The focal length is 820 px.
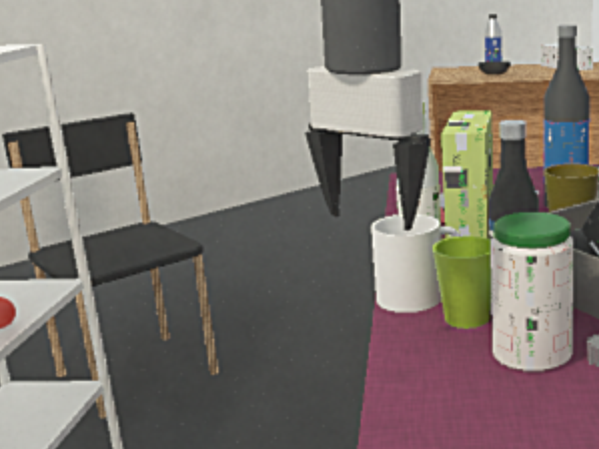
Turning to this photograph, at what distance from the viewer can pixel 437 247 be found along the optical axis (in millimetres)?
966

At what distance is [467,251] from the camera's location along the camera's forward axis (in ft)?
3.22

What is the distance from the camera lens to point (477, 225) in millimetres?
1122

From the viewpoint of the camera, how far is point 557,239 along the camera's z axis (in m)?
0.79

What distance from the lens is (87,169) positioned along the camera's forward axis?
9.510 ft

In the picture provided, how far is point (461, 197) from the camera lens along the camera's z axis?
43.94 inches

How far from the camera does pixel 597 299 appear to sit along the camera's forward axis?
92.7 centimetres

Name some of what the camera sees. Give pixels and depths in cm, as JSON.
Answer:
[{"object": "box", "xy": [467, 173], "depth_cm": 110.3}, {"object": "bottle", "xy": [565, 109], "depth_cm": 127.7}, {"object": "jar", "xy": [531, 291], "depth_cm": 79.9}, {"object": "cup", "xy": [465, 279], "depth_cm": 92.2}]

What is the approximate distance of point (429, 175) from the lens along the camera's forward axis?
1118 millimetres
